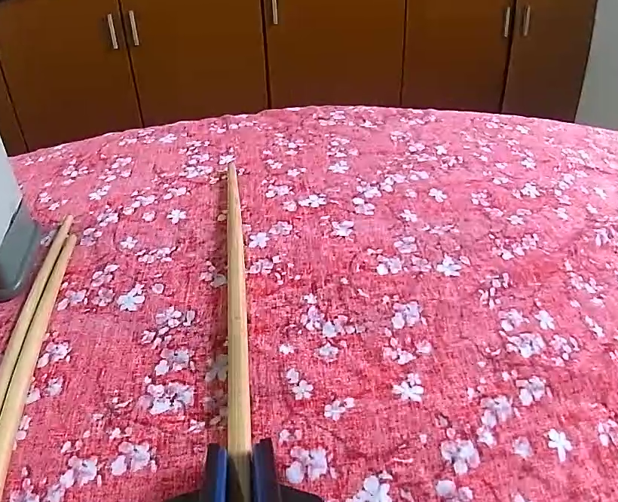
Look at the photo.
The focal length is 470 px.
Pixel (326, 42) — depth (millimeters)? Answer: 1285 millimetres
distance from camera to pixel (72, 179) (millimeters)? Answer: 251 millimetres
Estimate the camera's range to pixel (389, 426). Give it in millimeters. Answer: 133 millimetres
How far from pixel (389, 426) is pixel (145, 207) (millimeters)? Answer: 159 millimetres
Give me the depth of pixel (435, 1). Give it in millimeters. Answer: 1246 millimetres
